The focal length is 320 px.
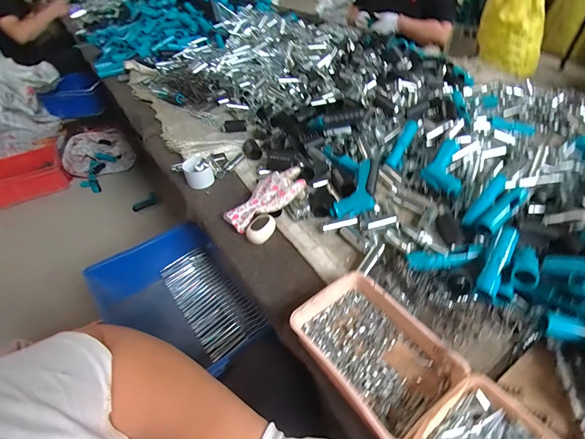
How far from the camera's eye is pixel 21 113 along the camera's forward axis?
1711 mm

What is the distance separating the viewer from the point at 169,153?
32.72 inches

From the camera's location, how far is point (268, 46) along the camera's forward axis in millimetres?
1273

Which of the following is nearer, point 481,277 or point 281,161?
point 481,277

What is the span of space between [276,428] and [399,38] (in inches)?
52.15

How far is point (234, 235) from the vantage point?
622 mm

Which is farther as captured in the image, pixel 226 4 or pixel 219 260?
pixel 226 4

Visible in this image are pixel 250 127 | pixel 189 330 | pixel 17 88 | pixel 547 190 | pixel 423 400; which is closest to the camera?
pixel 423 400

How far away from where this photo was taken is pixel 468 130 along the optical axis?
746mm

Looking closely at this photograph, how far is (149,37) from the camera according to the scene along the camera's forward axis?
135.9cm

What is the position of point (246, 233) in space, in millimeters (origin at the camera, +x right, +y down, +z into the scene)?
(-87, 26, 596)

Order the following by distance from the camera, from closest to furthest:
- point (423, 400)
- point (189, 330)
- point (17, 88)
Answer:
1. point (423, 400)
2. point (189, 330)
3. point (17, 88)

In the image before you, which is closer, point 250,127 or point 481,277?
point 481,277

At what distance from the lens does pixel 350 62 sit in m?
1.141

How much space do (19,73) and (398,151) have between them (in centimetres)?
205.1

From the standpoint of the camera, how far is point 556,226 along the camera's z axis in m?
0.539

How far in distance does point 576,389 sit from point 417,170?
469 millimetres

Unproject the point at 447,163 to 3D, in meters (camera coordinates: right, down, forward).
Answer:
(0.332, -0.119, 0.678)

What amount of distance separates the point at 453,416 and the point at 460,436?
0.072ft

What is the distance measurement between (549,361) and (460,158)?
0.444 m

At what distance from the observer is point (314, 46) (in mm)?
1240

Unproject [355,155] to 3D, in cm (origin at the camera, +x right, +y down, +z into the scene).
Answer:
(15.4, -15.6, 77.0)

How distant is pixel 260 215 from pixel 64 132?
1891 millimetres
